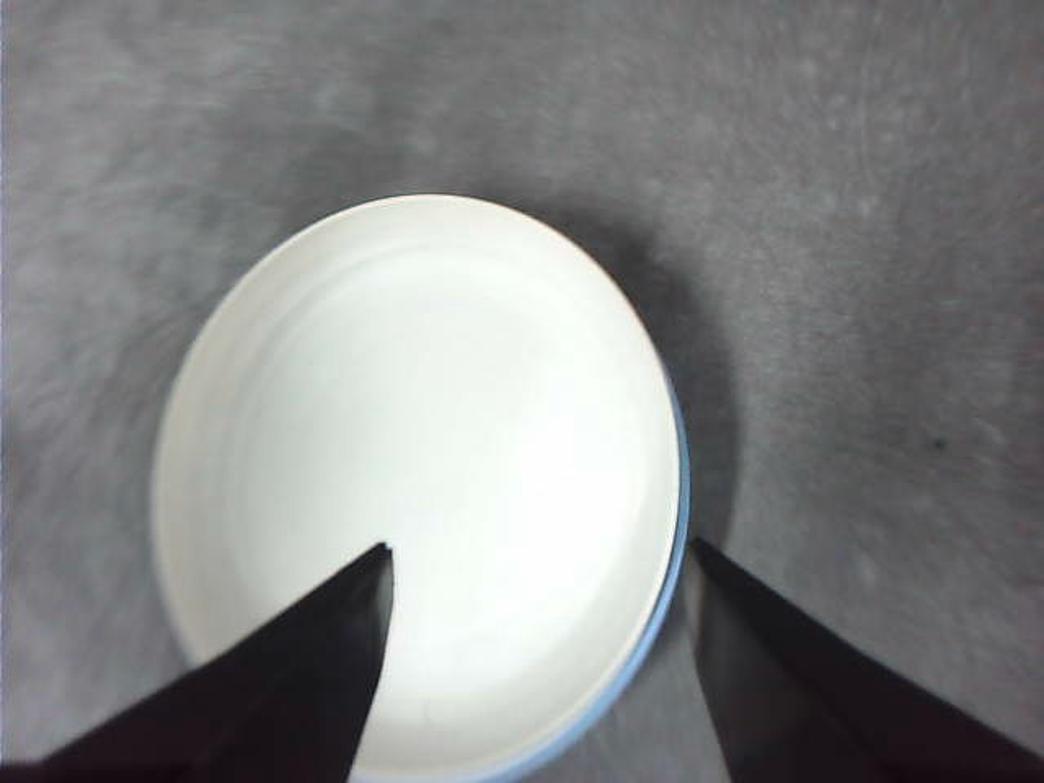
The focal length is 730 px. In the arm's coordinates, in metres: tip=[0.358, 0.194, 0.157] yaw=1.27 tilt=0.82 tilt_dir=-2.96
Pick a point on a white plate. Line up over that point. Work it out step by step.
White plate: pixel (426, 442)
Going straight down, the gripper lands at: (718, 605)
Gap right in the image ≈ -0.102 m
Gap up in the image ≈ 0.061 m
Image right, in the arm's axes = (cos(yaw), sin(yaw)) = (cos(1.27), sin(1.27)) = (0.296, 0.955)
Image up, in the arm's axes = (-sin(yaw), cos(yaw)) = (-0.955, 0.296)
Move = gap right × image right + gap up × image up = -0.102 × (0.296, 0.955) + 0.061 × (-0.955, 0.296) = (-0.088, -0.079) m
Goal = tip + move = (0.358, 0.194) + (-0.088, -0.079) = (0.270, 0.115) m
Length of the move = √((-0.088)² + (-0.079)²) = 0.118 m
Lined up to begin with (within 0.02 m)? 0.118 ≥ 0.02, so no
